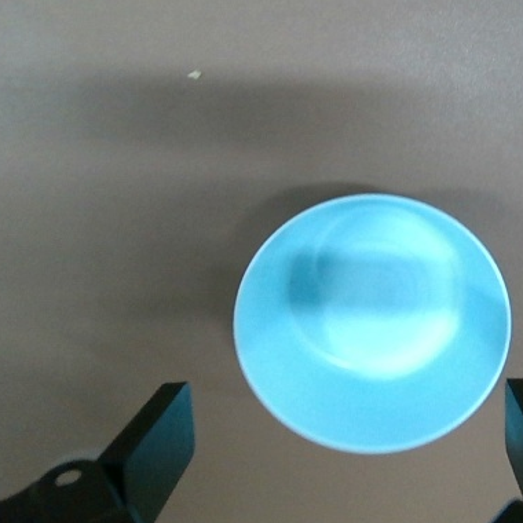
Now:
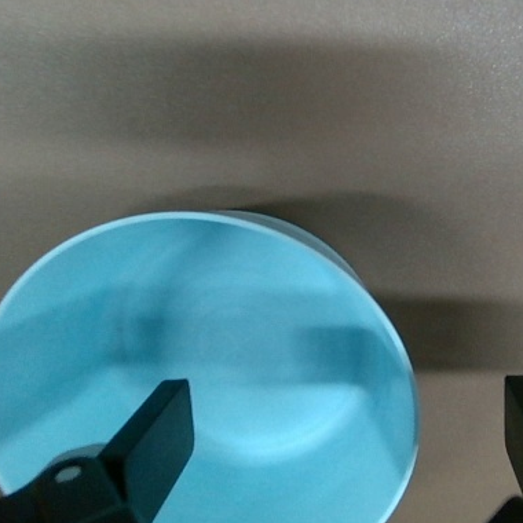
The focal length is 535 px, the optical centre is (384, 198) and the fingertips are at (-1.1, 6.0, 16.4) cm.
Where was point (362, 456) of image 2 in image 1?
[466, 359]
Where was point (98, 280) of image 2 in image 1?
[303, 241]
